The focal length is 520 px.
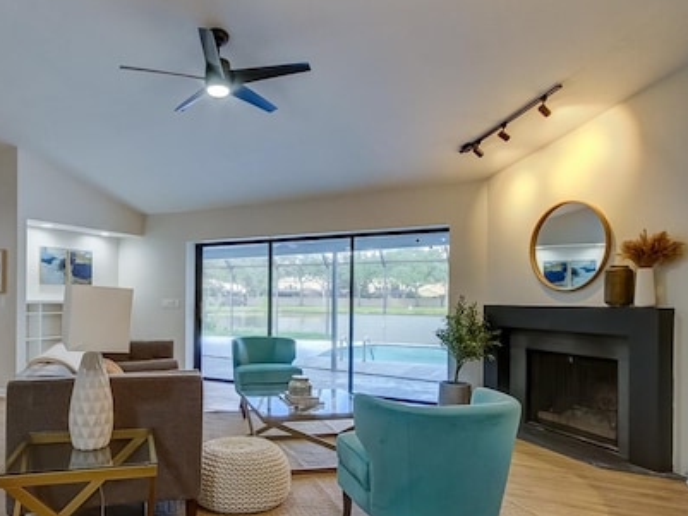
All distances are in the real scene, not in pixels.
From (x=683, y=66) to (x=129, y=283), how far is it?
22.8 feet

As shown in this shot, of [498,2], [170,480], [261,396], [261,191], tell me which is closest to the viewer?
[170,480]

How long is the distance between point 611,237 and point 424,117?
175 centimetres

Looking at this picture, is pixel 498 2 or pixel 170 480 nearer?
pixel 170 480

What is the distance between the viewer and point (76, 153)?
19.0ft

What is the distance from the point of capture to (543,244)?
199 inches

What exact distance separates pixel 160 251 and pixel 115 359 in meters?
3.02

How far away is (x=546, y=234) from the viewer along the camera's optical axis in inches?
198

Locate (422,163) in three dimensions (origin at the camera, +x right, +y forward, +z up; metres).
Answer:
(0.76, 5.59, 0.94)

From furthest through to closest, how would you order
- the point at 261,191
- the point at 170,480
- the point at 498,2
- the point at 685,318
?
the point at 261,191 → the point at 685,318 → the point at 498,2 → the point at 170,480

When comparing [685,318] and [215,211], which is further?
[215,211]

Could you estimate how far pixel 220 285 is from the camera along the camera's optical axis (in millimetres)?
7600

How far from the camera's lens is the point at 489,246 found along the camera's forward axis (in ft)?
19.0

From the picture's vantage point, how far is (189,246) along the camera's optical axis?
748cm

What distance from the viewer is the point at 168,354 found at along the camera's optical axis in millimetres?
4916

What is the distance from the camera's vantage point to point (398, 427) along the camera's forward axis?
227 cm

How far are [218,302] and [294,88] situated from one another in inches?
163

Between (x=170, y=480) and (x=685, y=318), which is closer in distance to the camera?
(x=170, y=480)

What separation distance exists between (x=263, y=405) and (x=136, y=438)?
1.69 meters

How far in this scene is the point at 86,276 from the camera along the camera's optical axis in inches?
289

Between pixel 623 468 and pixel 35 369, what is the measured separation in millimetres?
4067

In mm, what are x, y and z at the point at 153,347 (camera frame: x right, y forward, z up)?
(-1886, 4875, -879)

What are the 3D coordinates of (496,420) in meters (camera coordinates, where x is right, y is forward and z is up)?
(0.64, 2.31, -0.70)
